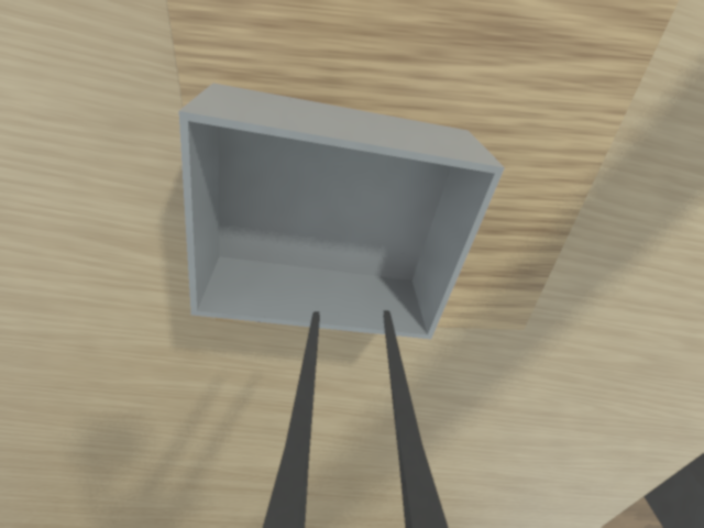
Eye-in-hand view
Operator: camera distance: the point at (65, 484) less than the bin @ (326, 211)? True or false?
Robot: false
Operator: From where this photo was taken, how far away is the point at (251, 274)? Round it.
Robot: 27 cm
Operator: i need the depth for the point at (32, 334)
Round it.
Robot: 32 cm
Operator: Compute the norm of the vector from the point at (32, 334) to the bin @ (326, 211). Round it.
Robot: 27 cm
